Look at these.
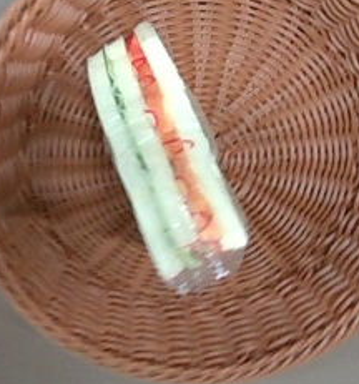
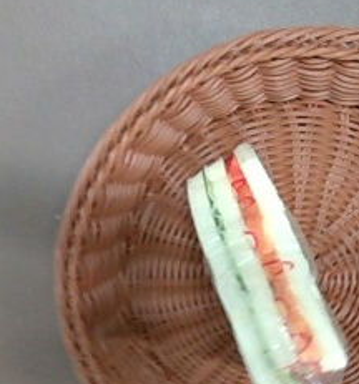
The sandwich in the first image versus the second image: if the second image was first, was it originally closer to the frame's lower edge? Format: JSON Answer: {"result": "yes"}
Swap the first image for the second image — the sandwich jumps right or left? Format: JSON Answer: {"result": "right"}
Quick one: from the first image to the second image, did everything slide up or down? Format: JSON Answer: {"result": "down"}
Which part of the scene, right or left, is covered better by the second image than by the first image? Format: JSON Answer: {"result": "left"}
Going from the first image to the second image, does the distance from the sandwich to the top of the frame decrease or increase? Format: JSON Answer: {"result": "increase"}
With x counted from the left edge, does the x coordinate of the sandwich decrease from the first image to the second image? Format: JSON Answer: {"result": "no"}
